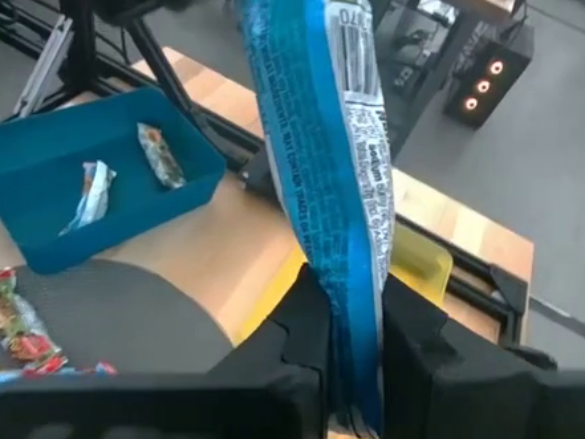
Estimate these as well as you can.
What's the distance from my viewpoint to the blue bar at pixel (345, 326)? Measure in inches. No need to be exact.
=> 3 in
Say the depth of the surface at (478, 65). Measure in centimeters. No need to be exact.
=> 222 cm
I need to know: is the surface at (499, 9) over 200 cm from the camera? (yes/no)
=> no
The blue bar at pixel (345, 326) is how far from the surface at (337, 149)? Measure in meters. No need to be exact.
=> 0.04 m
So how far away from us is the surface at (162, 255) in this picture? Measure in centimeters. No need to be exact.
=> 53 cm
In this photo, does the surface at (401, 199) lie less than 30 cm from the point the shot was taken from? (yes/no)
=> no
